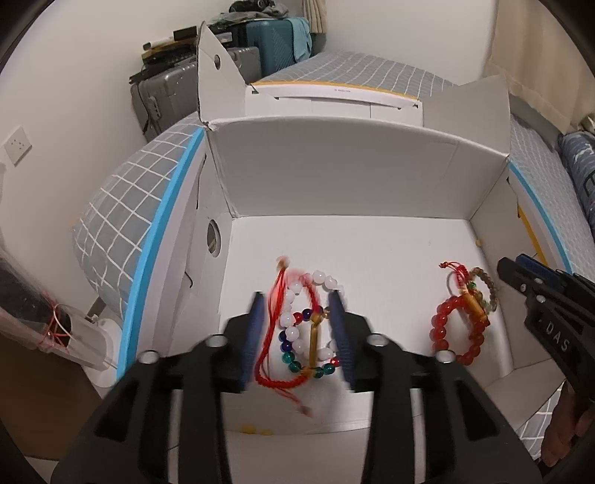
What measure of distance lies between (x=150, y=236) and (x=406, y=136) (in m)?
0.208

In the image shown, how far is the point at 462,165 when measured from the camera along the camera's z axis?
7.42 inches

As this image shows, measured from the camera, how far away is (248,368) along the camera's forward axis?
0.071 m

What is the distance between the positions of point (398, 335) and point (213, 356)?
0.172 m

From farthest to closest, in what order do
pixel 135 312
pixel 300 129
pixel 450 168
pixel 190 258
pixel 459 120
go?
pixel 459 120 > pixel 450 168 > pixel 300 129 > pixel 190 258 > pixel 135 312

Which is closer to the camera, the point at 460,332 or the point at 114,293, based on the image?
the point at 460,332

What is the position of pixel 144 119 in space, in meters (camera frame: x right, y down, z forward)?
(-0.512, -0.421, 0.562)

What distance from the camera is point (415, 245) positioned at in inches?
9.32

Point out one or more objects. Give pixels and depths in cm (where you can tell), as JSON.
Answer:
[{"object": "white bead bracelet", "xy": [294, 328]}, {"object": "red cord bracelet", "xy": [275, 380]}, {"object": "white cardboard box", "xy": [335, 238], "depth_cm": 24.1}]

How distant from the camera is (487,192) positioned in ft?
0.700

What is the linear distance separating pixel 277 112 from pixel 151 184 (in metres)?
0.241

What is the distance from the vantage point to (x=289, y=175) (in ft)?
0.686

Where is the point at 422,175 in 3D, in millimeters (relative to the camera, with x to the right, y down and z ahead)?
(133, -72, 205)

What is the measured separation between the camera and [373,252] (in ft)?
0.759

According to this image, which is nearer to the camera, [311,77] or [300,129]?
[300,129]

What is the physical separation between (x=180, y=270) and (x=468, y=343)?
10.39 inches

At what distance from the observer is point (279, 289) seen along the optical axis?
0.677 feet

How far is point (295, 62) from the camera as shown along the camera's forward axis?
2.676ft
